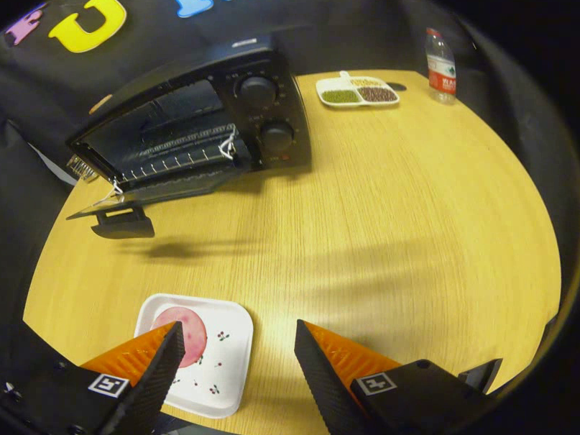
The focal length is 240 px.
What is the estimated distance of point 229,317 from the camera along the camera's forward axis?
0.712ft

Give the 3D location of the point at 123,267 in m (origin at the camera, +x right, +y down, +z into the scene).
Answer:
(-0.251, 0.086, 0.286)

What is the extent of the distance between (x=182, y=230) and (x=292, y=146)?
18.9cm

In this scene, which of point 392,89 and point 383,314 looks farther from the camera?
point 392,89

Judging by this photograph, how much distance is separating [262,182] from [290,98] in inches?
5.19

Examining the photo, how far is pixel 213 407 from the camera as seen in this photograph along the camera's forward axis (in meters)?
0.16

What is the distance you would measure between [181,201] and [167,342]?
0.27 m

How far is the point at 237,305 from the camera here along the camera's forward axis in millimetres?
212

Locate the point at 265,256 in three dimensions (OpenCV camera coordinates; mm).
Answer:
(-25, 47, 247)

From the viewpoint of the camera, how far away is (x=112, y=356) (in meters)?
0.07

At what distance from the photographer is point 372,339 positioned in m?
0.18

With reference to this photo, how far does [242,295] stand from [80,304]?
1.087 ft

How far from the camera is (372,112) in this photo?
0.34 m

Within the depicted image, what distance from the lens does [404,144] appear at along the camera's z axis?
0.29 meters

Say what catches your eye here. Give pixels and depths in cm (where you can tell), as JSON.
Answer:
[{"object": "small white square plate", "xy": [218, 369], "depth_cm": 18.7}, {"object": "food", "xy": [190, 331], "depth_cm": 21.3}, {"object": "bottle", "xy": [441, 65]}, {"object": "toaster oven", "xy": [202, 125]}, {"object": "wire rack", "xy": [180, 156]}]

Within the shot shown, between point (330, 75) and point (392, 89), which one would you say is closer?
point (392, 89)

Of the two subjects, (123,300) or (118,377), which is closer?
(118,377)

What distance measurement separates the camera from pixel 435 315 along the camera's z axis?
7.00 inches
